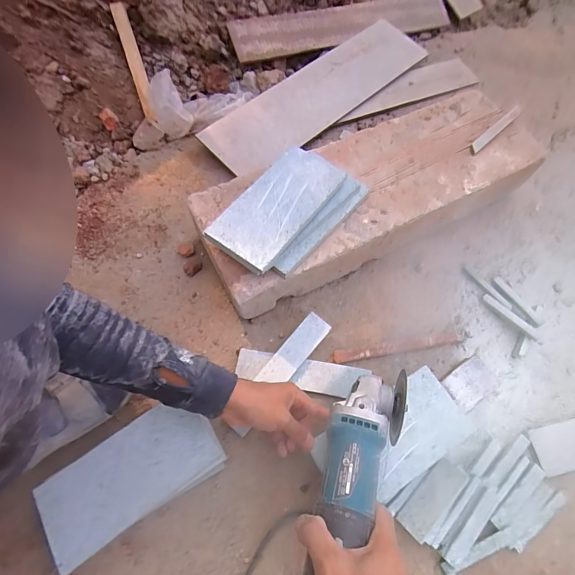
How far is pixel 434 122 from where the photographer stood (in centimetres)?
59.7

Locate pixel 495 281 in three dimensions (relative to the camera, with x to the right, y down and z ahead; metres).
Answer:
(0.364, -0.010, 0.573)

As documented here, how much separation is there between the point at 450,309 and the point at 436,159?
0.256m

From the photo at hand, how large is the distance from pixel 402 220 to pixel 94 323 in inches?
16.96

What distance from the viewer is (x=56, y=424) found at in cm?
40.5

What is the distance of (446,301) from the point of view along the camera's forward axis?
56.4 cm

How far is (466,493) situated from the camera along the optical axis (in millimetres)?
413

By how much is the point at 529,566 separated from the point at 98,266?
760 millimetres

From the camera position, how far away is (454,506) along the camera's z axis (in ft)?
1.336

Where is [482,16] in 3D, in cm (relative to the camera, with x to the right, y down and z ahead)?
(55.8, -77.8, 94.0)

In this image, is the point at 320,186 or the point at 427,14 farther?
the point at 427,14

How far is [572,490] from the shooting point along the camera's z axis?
0.452 meters

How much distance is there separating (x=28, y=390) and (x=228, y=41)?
0.873m

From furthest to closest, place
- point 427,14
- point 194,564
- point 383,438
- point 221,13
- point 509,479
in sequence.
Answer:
point 427,14 → point 221,13 → point 509,479 → point 194,564 → point 383,438

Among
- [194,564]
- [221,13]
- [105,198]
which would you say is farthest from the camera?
[221,13]

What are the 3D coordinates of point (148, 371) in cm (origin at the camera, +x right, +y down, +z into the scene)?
(-15.1, 9.2, 35.8)

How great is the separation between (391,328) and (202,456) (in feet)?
1.101

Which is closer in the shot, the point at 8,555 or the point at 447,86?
the point at 8,555

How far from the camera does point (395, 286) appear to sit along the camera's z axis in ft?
1.880

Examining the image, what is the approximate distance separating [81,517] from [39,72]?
0.768m

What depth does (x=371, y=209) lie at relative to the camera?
20.05 inches

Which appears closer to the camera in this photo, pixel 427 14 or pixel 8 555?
pixel 8 555

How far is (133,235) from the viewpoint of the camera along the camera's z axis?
0.601m
